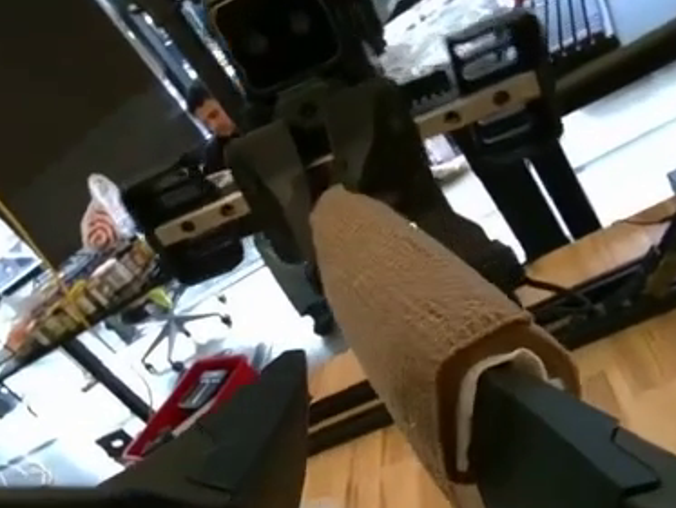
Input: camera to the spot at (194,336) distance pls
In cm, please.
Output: 349.9cm
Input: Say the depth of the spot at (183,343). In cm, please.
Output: 350.3cm
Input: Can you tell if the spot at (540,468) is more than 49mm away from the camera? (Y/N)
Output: Y
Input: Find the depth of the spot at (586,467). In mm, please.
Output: 64mm
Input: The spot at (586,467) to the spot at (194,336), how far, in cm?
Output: 358.2cm
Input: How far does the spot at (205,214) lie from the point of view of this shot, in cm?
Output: 23.8cm
